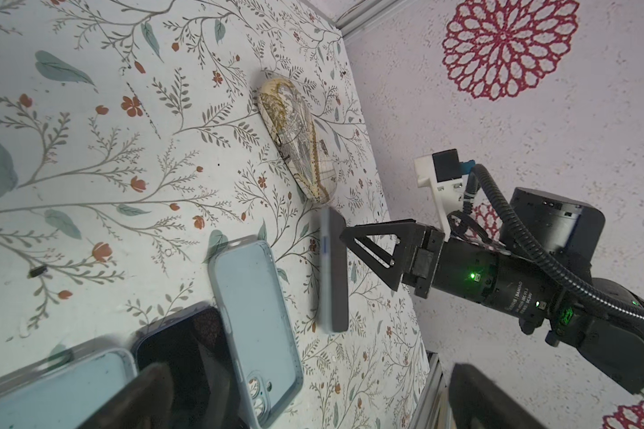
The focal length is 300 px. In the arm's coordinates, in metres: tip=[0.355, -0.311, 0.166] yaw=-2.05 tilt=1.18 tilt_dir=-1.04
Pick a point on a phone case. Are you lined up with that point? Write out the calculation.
Phone case: pixel (242, 269)
Going straight down, the gripper lands at: (112, 369)
Offset right in the picture: about 0.090 m
Offset up in the picture: about 0.077 m
Picture right, in the arm's axes = (cos(yaw), sin(yaw)) = (cos(-2.05), sin(-2.05)) = (-0.461, -0.887)
Picture up, in the arm's axes = (-sin(yaw), cos(yaw)) = (0.887, -0.461)
Move = offset right * picture right + offset up * picture up = 0.090 * (-0.461, -0.887) + 0.077 * (0.887, -0.461) = (0.027, -0.115) m
New position = tip + move = (0.355, -0.311) + (0.027, -0.115) = (0.382, -0.426) m
Length of the move = sqrt(0.027^2 + (-0.115)^2) = 0.118 m
Lined up (within 0.02 m)? 0.118 >= 0.02, so no
